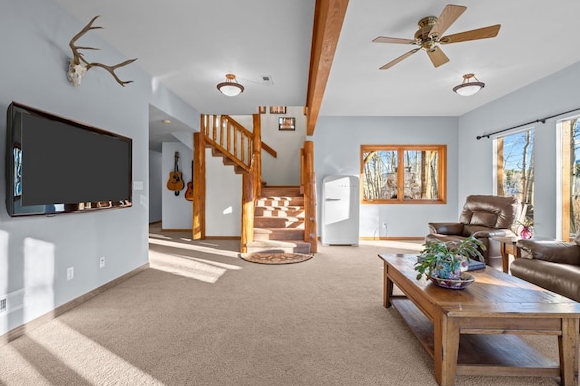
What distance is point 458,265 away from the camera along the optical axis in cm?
195

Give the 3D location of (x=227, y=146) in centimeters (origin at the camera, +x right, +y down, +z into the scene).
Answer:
(-139, -104, 682)

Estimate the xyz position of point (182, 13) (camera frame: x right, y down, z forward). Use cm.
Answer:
(-94, -158, 269)

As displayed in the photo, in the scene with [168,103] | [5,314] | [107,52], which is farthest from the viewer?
[168,103]

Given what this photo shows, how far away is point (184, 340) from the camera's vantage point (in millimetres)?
2234

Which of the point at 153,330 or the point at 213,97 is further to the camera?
the point at 213,97

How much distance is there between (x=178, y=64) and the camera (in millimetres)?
3753

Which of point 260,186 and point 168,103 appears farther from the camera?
point 260,186

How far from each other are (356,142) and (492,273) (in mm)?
4463

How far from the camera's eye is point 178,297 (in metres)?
3.12

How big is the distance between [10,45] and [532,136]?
6168 mm

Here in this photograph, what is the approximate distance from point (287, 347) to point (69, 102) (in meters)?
2.78

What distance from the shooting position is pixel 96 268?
3.17m

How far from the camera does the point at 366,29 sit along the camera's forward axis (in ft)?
9.37

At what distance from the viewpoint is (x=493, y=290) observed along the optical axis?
1.90 m

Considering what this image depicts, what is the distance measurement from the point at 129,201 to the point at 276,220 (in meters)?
2.74

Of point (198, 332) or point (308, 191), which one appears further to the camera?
point (308, 191)

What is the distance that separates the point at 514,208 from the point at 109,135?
5022 mm

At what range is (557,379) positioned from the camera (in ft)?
5.53

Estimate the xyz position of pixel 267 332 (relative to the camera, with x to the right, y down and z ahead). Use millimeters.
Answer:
(-168, 1057, 2339)

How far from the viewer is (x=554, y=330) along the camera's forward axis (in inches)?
62.7

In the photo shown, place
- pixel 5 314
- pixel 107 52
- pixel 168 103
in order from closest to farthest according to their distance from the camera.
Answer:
1. pixel 5 314
2. pixel 107 52
3. pixel 168 103

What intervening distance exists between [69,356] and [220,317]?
102 centimetres
